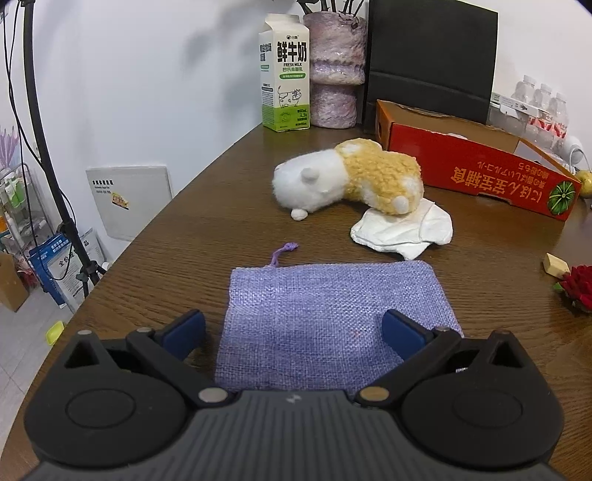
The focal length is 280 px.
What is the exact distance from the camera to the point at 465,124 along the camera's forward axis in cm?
42.5

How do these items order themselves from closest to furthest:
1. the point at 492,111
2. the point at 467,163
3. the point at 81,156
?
the point at 467,163 < the point at 492,111 < the point at 81,156

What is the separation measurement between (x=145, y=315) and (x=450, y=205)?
308 mm

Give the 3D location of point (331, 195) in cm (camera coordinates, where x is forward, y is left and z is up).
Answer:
(23.8, -3.3, 4.5)

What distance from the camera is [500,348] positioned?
0.074 metres

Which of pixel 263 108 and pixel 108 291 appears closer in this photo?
pixel 108 291

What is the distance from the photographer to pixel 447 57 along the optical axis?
36.6 centimetres

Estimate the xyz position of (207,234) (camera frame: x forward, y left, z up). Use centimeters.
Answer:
(22.5, 7.4, 1.0)

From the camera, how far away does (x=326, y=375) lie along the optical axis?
0.127 m

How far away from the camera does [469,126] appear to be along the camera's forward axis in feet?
1.390

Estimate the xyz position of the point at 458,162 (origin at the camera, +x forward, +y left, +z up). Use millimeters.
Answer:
(278, -197, 101)

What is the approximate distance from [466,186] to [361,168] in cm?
17.3

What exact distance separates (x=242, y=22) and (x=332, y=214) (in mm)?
568

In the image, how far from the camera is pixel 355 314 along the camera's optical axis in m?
0.155

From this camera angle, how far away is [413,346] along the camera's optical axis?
10.4cm

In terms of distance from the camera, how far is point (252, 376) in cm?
12.8

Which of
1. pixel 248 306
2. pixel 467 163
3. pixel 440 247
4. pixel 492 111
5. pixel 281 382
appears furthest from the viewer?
pixel 492 111

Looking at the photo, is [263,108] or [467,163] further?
[263,108]

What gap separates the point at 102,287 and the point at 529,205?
49.4 centimetres

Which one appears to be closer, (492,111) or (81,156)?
(492,111)

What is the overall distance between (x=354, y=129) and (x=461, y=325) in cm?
46.0

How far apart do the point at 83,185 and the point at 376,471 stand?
49.22 inches

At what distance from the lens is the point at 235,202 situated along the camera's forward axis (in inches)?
10.52
